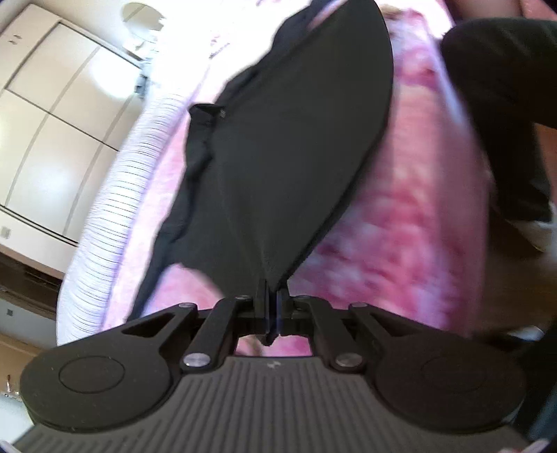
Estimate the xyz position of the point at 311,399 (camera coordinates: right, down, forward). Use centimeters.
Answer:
(0.8, 3.9, 4.8)

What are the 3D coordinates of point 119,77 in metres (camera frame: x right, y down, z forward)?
(-1.268, -1.206, 1.615)

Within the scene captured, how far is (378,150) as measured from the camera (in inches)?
8.29

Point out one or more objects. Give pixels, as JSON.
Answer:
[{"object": "black soft knit garment", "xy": [296, 146]}, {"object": "person", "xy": [505, 105]}, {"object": "pink rose-patterned blanket", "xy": [411, 216]}]

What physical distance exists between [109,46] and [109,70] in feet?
0.715

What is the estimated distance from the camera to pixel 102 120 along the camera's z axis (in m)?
1.574

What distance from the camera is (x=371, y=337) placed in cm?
6.8

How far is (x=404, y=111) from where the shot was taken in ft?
0.678

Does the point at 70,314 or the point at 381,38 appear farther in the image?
the point at 70,314

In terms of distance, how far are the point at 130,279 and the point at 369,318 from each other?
668mm

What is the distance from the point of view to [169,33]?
101.0 centimetres

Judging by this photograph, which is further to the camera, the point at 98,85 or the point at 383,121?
the point at 98,85

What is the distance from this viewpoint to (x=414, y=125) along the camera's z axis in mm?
195

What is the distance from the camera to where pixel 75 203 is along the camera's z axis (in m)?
1.486

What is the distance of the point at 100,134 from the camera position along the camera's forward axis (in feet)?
5.190

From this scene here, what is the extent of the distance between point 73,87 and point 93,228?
157.4cm

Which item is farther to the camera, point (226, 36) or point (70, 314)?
point (226, 36)

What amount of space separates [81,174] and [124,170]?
1.188 m
